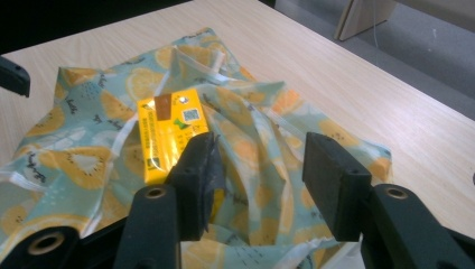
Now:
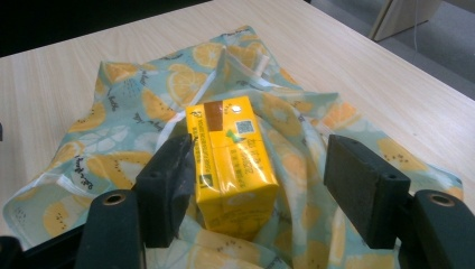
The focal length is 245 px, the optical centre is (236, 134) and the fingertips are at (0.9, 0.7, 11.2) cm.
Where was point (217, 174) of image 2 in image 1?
[164, 157]
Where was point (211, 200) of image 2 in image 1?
[158, 179]
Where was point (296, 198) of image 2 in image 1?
[249, 180]
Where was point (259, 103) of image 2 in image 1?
[215, 97]
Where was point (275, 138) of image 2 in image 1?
[227, 128]
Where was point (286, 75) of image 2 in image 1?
[245, 73]
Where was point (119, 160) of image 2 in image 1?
[73, 154]
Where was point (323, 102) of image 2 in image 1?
[273, 91]
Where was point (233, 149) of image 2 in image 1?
[179, 135]
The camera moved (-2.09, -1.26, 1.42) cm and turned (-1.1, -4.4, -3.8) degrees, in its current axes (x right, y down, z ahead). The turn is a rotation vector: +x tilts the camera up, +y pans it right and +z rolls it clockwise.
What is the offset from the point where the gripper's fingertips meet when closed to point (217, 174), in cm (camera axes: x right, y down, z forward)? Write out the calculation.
In image 1: (164, 157)
Lens distortion: small
Corrected for the turn = (164, 157) rotated by (1.1, 4.4, 3.8) degrees = (183, 148)
Disparity in x = 183 - 217 = -34 px
Pixels from centre = 183 - 236 = -53 px
Depth = (focal length × move right - pixels from centre × move ahead) / disparity = (245 × (-2.09) - (-53) × 1.42) / (-34) = (-512.05 - (-75.26)) / (-34) = -436.79 / (-34) = 12.8 cm
Right of the camera = (x - centre x) × depth / focal length = (217 - 236) × 12.8 / 245 = -1.0 cm
Down from the camera = (y - centre y) × depth / focal length = (174 - 134) × 12.8 / 245 = 2.1 cm
From the fingertips = (right, down, depth) - fingertips = (-1.0, 2.1, 12.8) - (0.9, 0.7, 11.2) = (-1.9, 1.4, 1.6) cm
Would the fingertips close on that exact spot? no
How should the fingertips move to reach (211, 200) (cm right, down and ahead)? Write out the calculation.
In image 1: (158, 179)
Lens distortion: small
Corrected for the turn = (158, 179) rotated by (1.1, 4.4, 3.8) degrees = (176, 169)
Disparity in x = 176 - 211 = -35 px
Pixels from centre = 176 - 236 = -60 px
Depth = (focal length × move right - pixels from centre × move ahead) / disparity = (245 × (-2.09) - (-60) × 1.42) / (-35) = (-512.05 - (-85.2)) / (-35) = -426.85 / (-35) = 12.2 cm
Right of the camera = (x - centre x) × depth / focal length = (211 - 236) × 12.2 / 245 = -1.2 cm
Down from the camera = (y - centre y) × depth / focal length = (200 - 134) × 12.2 / 245 = 3.3 cm
From the fingertips = (right, down, depth) - fingertips = (-1.2, 3.3, 12.2) - (0.9, 0.7, 11.2) = (-2.1, 2.6, 1.0) cm
Would the fingertips close on that exact spot? no
